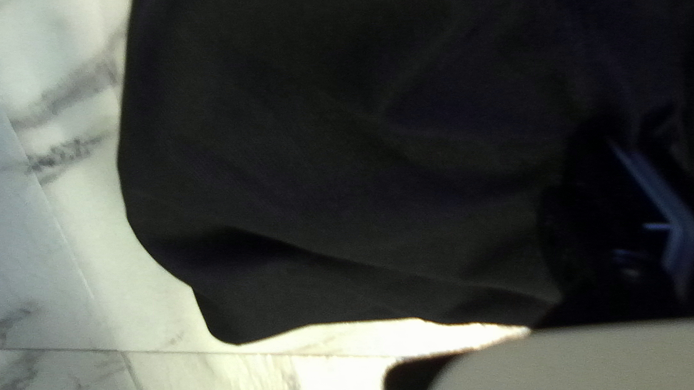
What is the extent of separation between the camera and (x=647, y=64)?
0.161 metres

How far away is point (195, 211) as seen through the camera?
214 millimetres

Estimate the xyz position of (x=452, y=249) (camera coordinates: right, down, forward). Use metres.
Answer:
(0.029, 0.015, 0.191)

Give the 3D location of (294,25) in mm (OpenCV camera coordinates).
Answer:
(-14, -44, 175)

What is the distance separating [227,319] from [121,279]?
0.081 meters

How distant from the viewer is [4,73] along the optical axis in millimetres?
276

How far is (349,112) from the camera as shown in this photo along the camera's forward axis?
0.600 ft

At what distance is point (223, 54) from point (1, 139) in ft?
0.526

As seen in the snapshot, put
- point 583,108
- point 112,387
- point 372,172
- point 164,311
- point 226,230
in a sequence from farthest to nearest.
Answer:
1. point 112,387
2. point 164,311
3. point 226,230
4. point 372,172
5. point 583,108

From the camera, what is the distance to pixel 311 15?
17.2 centimetres

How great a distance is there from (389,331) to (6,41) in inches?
7.45

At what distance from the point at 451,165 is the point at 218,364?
0.171m

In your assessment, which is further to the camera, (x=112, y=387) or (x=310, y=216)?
(x=112, y=387)

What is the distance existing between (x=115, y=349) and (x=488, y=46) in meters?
0.244

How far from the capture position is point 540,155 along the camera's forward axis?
0.168 metres

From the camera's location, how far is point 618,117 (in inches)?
6.30

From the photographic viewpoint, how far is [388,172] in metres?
0.186

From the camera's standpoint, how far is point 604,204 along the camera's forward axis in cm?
14.4

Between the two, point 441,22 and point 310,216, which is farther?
point 310,216

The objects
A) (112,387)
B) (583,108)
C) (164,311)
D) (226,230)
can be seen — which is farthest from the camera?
(112,387)

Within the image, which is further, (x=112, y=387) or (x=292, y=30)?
(x=112, y=387)

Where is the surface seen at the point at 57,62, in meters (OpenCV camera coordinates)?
(-0.113, -0.052, 0.262)

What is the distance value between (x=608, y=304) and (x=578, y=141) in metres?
0.065
